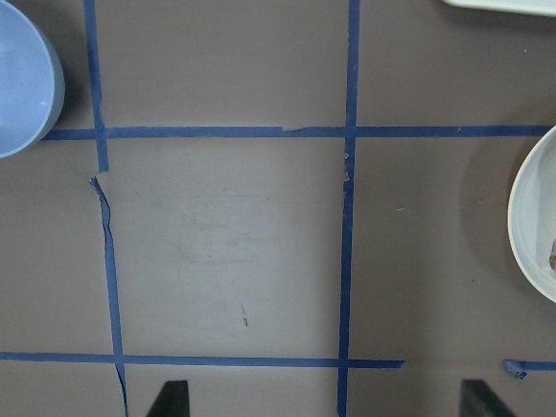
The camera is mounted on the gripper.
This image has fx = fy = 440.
how much to move the arm left or right and up or down so it lines up with the blue bowl at pixel <11, 82>
Answer in centimeters. Move 27.2 centimetres left and 16.7 centimetres up.
How far forward, along the gripper's axis, is the blue bowl at pixel <11, 82> from the tips of the jaws? Answer in centimeters. About 27.2 centimetres.
